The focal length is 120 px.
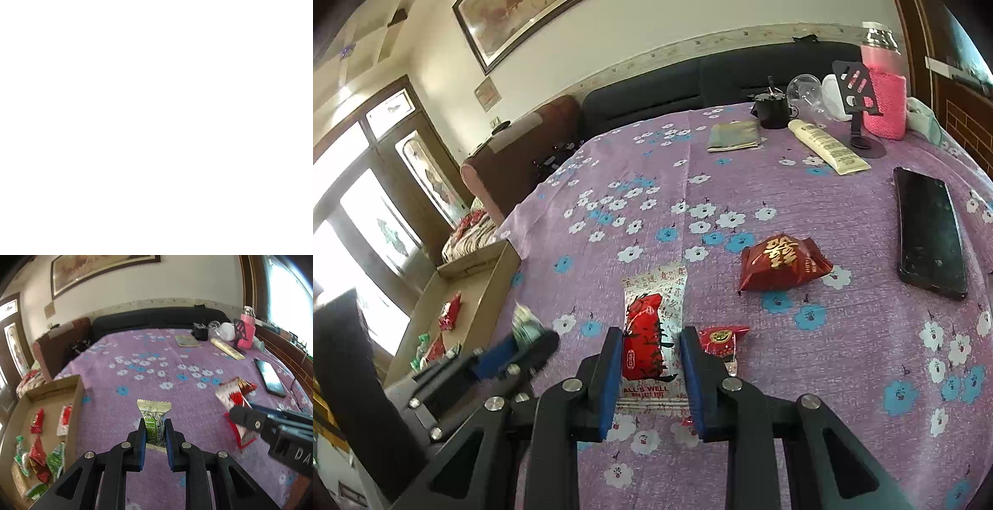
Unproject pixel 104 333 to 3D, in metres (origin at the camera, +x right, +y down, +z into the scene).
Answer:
(-0.648, -0.736, 1.337)

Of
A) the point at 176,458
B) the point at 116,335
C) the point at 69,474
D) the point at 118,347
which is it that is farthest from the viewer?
the point at 116,335

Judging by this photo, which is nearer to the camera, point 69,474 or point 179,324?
point 69,474

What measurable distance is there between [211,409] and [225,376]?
0.383 ft

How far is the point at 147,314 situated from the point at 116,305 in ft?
1.772

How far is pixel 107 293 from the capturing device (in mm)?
1199

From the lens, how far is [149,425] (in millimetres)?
102

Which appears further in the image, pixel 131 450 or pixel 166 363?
pixel 166 363

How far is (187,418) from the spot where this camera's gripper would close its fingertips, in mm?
66

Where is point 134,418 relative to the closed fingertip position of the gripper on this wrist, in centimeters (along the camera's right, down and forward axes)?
(-3.2, 0.8, 5.1)

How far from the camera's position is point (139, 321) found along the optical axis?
49.90 inches

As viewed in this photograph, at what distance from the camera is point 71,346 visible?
1047mm

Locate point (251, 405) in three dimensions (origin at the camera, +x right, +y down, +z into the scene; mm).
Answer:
(115, 18, 108)

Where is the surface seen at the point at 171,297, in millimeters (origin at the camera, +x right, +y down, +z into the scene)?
(223, -1228, 1227)

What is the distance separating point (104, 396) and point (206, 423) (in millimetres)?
189

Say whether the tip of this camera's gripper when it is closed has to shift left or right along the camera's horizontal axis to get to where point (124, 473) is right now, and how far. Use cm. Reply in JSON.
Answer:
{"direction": "left", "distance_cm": 1.8}

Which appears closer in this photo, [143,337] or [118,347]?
[118,347]

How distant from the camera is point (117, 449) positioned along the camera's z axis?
72 mm

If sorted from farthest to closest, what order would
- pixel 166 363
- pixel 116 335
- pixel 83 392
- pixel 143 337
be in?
pixel 116 335 → pixel 143 337 → pixel 166 363 → pixel 83 392

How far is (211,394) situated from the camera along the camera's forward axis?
0.206 m

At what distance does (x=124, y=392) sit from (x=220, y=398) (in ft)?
0.563

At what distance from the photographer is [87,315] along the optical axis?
138.0cm

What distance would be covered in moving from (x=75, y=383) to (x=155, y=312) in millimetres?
1341

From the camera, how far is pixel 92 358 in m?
0.368

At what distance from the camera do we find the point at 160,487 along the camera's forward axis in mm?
101

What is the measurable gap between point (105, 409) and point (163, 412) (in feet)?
0.438

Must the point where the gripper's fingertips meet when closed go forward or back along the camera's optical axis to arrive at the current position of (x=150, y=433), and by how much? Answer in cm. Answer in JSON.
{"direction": "back", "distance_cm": 2.8}
